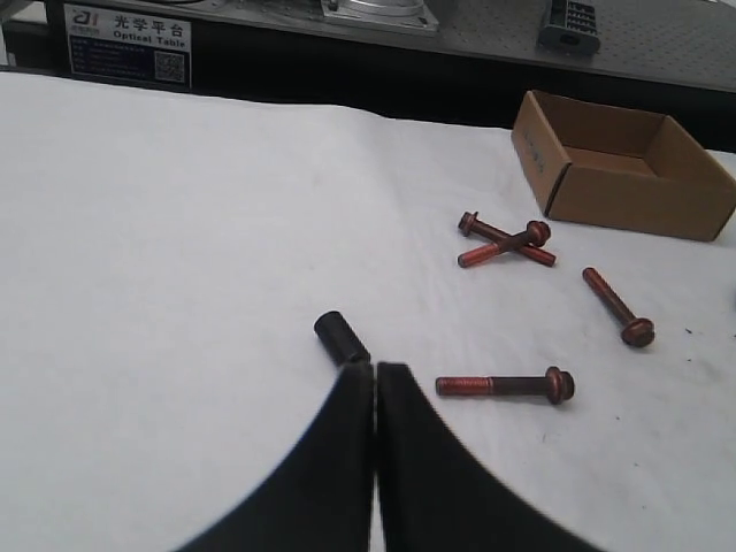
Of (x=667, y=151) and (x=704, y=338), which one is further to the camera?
(x=667, y=151)

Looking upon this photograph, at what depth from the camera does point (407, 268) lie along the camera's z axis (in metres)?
0.376

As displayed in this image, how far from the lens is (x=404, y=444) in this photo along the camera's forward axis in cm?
8.4

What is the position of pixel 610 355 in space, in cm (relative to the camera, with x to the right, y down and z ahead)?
(14.4, 6.2, 34.2)

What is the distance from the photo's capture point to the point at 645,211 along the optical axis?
0.451m

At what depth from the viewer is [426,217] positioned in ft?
1.407

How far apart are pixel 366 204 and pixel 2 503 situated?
285mm

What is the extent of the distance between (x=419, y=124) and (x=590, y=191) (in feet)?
0.622

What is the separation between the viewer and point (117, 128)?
0.461 meters

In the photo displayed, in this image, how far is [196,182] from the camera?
0.417 metres

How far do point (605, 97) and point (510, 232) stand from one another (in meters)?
0.307

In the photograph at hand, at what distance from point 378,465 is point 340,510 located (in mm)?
42

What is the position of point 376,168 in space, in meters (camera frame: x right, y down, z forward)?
(0.007, -0.070, 0.477)

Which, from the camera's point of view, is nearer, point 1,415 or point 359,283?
point 1,415

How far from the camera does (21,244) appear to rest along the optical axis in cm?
33.7

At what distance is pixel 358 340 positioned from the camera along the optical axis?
0.991ft

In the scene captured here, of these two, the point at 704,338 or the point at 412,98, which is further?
the point at 412,98

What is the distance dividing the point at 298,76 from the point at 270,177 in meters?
0.201

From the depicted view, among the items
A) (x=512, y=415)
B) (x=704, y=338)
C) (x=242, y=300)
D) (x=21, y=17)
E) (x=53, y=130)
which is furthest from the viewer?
(x=21, y=17)

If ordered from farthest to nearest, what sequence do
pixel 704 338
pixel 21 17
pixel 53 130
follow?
pixel 21 17, pixel 53 130, pixel 704 338

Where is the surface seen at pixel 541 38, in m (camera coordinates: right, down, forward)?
(0.203, -0.252, 0.675)

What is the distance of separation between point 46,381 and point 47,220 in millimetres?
130

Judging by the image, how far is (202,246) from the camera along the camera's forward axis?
0.360 meters
